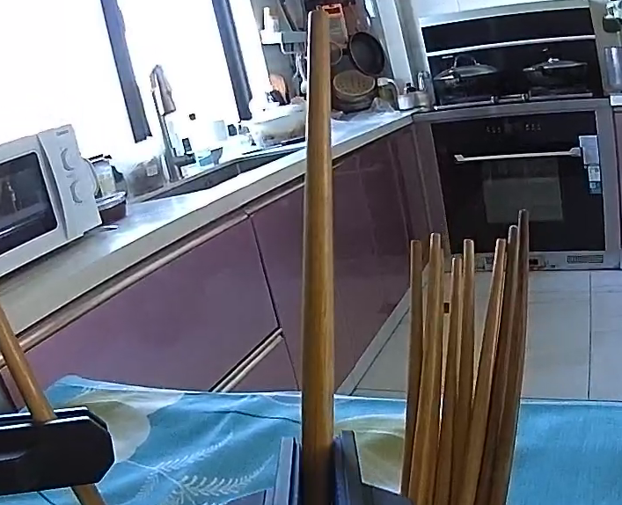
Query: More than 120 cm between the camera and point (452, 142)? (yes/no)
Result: Yes.
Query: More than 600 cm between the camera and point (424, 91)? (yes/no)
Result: No.
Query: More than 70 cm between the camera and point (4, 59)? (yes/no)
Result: Yes.
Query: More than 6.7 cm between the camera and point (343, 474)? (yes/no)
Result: Yes.
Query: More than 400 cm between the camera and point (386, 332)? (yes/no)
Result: No.
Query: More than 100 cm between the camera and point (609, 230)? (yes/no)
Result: Yes.
